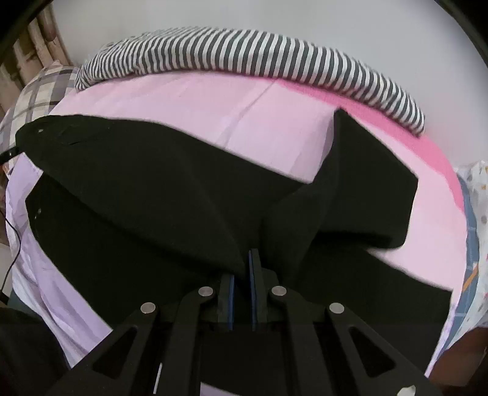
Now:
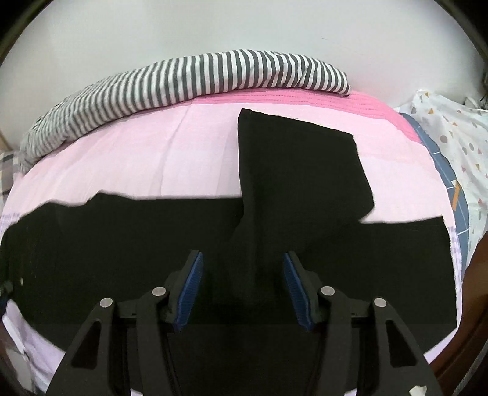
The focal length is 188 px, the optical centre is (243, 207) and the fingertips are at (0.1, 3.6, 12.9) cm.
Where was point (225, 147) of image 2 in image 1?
[300, 137]
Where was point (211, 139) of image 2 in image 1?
[286, 123]
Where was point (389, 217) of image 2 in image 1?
[412, 268]
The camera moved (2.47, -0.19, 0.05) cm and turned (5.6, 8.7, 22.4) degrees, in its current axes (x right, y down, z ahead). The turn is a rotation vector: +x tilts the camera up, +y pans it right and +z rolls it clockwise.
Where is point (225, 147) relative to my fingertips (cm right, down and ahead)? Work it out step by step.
Same point in image 1: (300, 137)
Lens distortion: too large to triangulate
Depth by eye ≈ 24.8 cm
Right of the camera ≈ -2.4 cm
Down from the camera ≈ -8.1 cm
Offset = (right, down, depth) − fingertips = (-2.4, -8.1, 24.8) − (0.1, 3.6, 12.9) = (-2.5, -11.7, 11.9) cm
If I closed now, would that point be between the fingertips? no
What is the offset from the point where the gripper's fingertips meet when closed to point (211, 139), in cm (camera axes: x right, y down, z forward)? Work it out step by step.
Same point in image 1: (286, 123)
Lens distortion: too large to triangulate
Depth by eye ≈ 25.8 cm
Right of the camera ≈ -4.6 cm
Down from the camera ≈ -9.8 cm
Offset = (right, down, depth) − fingertips = (-4.6, -9.8, 25.8) − (0.1, 3.6, 12.9) = (-4.7, -13.4, 12.9) cm
If I closed now, would that point be between the fingertips? no
